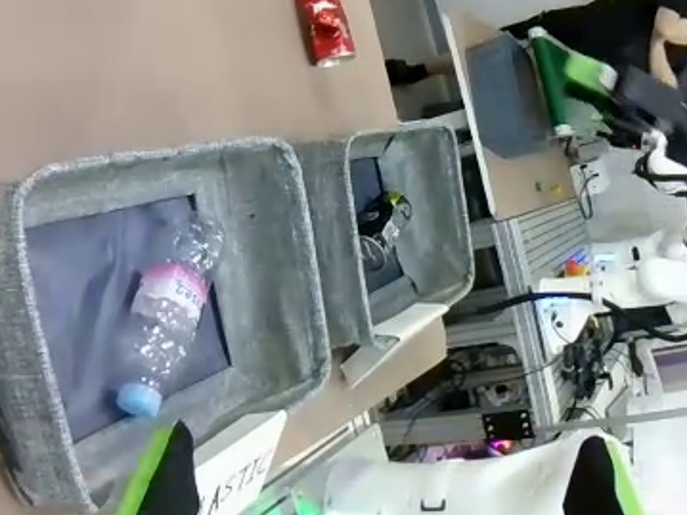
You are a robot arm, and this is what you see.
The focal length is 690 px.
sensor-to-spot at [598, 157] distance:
105.3 inches.
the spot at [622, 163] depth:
108.6 inches.
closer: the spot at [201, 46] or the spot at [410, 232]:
The spot at [201, 46].
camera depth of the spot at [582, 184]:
102.6 inches.
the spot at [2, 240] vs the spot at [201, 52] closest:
The spot at [2, 240].
